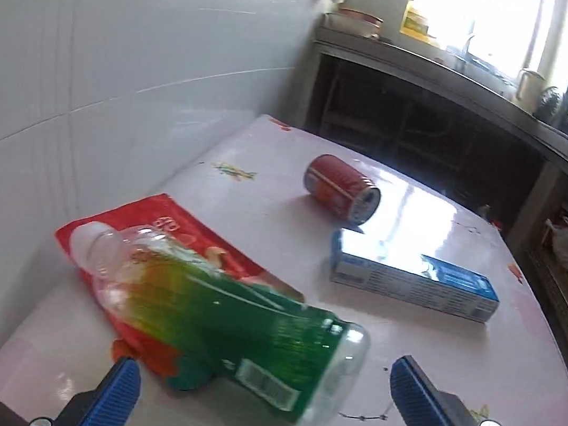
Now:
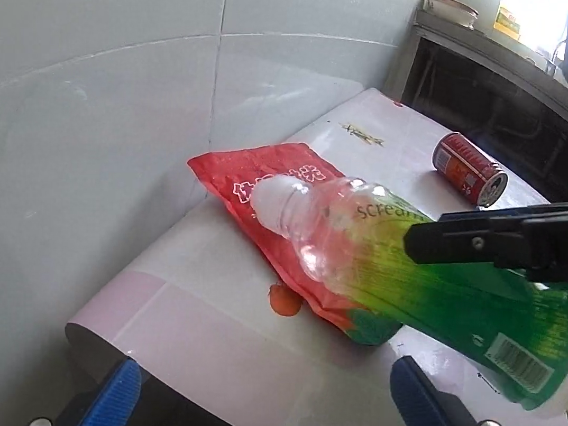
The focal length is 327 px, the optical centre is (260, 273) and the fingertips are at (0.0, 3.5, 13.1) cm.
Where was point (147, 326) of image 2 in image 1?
[20, 384]
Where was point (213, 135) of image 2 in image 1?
[81, 201]
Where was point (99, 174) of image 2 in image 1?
out of view
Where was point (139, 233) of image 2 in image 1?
[23, 302]
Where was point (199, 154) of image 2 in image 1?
[65, 224]
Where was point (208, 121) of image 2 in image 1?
[72, 190]
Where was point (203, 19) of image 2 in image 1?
[47, 103]
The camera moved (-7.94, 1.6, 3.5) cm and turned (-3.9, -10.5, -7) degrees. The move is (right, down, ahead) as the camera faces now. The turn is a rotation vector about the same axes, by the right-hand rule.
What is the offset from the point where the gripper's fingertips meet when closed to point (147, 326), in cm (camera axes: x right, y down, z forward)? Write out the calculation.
Same point in image 1: (20, 384)
Lens distortion: too large to triangulate
Estimated depth ≈ 17.8 cm
Right of the camera ≈ -6.4 cm
Down from the camera ≈ 3.1 cm
From the fingertips = (right, down, depth) - fingertips = (-6.4, 3.1, 17.8) - (0.0, 3.5, 13.1) = (-6.4, -0.4, 4.7) cm
If I closed now, would that point be between the fingertips? no
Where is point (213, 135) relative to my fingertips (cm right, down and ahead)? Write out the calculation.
Same point in image 1: (81, 201)
Lens distortion: too large to triangulate
Estimated depth ≈ 30.8 cm
Right of the camera ≈ -4.7 cm
Down from the camera ≈ -14.0 cm
From the fingertips = (right, down, depth) - fingertips = (-4.7, -14.0, 30.8) - (0.0, 3.5, 13.1) = (-4.7, -17.5, 17.7) cm
If I closed now, would that point be between the fingertips? no
